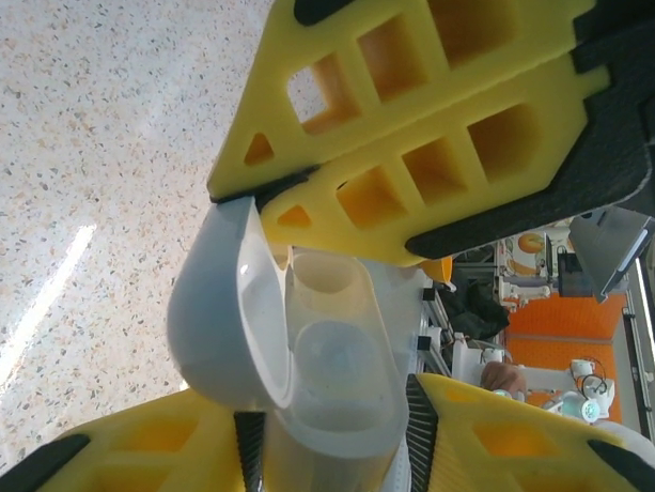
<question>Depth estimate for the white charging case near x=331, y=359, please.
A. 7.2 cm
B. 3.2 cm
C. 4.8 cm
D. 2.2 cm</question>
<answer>A. 7.2 cm</answer>
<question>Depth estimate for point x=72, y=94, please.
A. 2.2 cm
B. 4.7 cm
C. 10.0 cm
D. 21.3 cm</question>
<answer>D. 21.3 cm</answer>
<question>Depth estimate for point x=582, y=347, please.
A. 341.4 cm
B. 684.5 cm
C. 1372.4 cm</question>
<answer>A. 341.4 cm</answer>
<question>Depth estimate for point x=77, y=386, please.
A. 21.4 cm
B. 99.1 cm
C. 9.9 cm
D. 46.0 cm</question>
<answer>A. 21.4 cm</answer>
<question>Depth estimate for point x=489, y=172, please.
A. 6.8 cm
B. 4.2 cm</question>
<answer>A. 6.8 cm</answer>
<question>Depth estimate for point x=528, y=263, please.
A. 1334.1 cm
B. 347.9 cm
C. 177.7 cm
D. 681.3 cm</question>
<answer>B. 347.9 cm</answer>
